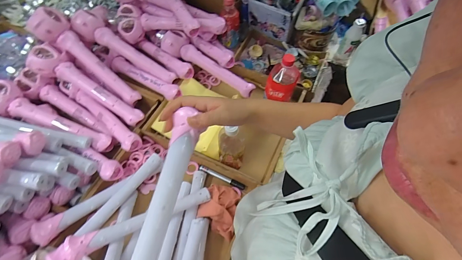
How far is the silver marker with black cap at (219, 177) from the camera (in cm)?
68.9
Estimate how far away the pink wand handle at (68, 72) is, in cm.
71.7
